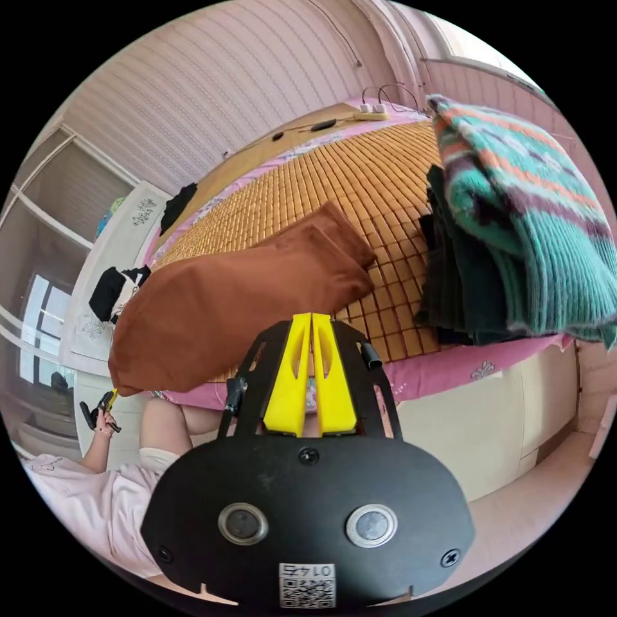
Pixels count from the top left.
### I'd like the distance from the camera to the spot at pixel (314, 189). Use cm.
50.2cm

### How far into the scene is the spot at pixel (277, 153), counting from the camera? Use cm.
80.8cm

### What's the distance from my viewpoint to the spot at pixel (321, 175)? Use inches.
20.3in

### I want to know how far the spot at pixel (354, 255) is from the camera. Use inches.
13.4in

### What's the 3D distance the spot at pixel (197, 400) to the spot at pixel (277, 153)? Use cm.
128.1cm

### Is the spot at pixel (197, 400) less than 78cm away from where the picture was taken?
yes

